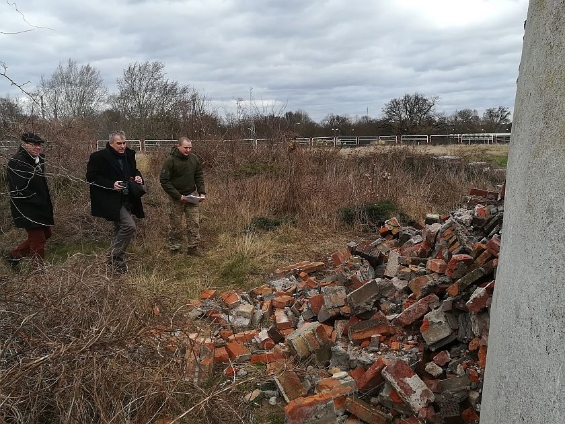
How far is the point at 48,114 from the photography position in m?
7.45

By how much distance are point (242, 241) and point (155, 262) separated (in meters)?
1.54

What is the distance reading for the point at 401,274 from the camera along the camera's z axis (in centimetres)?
487

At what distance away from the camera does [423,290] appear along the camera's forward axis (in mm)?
4027

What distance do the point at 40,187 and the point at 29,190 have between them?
14 centimetres

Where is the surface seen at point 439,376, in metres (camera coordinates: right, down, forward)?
(1.30, 1.36, 3.25)

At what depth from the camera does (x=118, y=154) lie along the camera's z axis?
18.4 feet

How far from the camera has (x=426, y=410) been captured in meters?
2.87

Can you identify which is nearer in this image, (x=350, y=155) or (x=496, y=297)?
(x=496, y=297)

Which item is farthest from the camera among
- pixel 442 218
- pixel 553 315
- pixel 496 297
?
pixel 442 218

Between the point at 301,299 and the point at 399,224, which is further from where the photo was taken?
the point at 399,224

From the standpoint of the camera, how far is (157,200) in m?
8.91

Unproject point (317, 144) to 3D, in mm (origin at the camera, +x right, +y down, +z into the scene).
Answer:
(1092, -2130, 12430)

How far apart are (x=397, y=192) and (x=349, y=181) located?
131 cm

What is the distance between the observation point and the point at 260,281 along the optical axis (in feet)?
19.7

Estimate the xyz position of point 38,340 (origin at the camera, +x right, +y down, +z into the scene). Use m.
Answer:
(-1.58, 0.83, 2.54)

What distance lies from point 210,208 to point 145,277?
13.0ft

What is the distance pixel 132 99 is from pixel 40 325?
972 inches

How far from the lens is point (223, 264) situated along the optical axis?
654cm

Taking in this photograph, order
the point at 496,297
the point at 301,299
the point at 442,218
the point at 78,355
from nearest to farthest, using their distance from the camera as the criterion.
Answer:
1. the point at 496,297
2. the point at 78,355
3. the point at 301,299
4. the point at 442,218

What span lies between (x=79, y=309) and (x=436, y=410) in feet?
9.13

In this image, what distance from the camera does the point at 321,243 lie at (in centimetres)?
794

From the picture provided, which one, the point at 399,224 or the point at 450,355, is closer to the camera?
the point at 450,355
